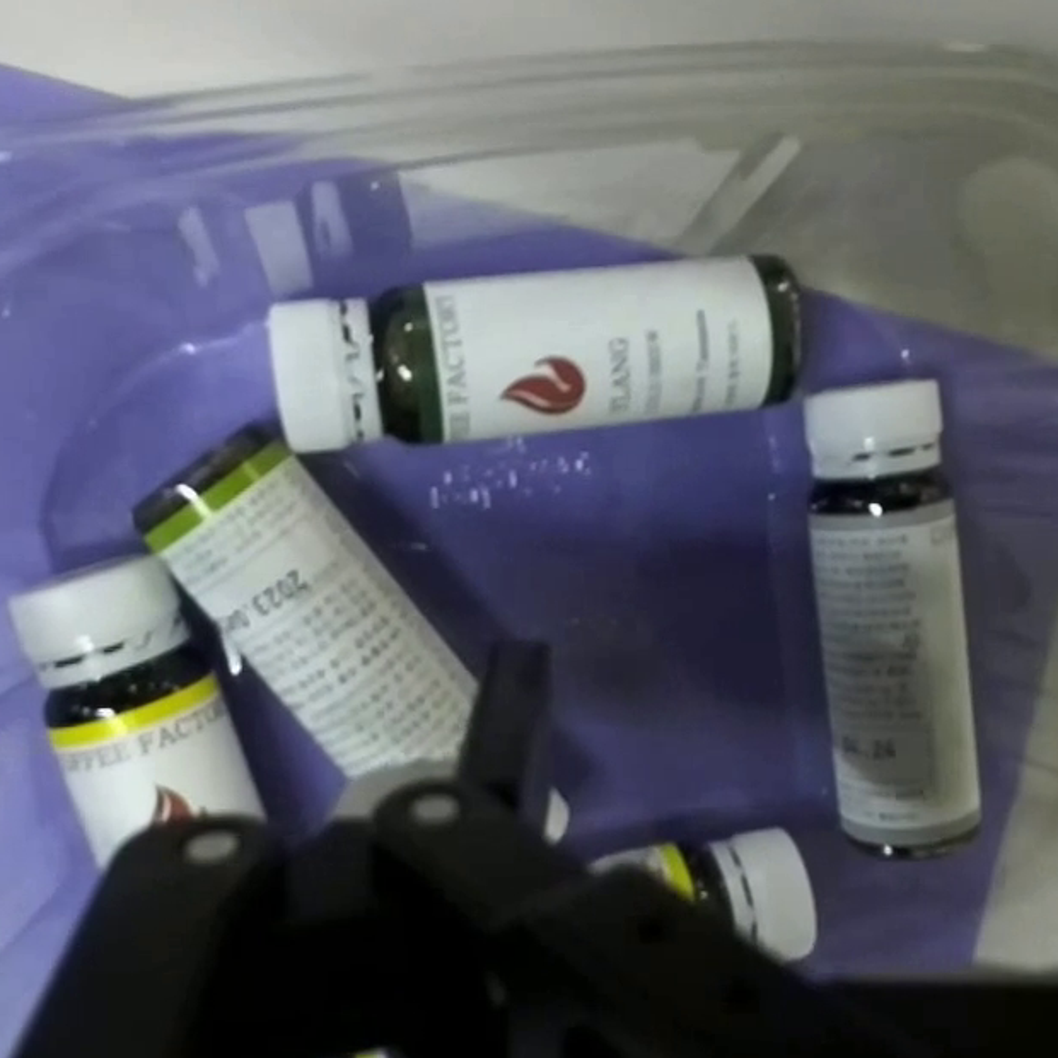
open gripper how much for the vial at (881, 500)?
2.4 cm.

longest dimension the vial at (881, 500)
7.9 cm.

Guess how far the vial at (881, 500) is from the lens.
20.6 cm.

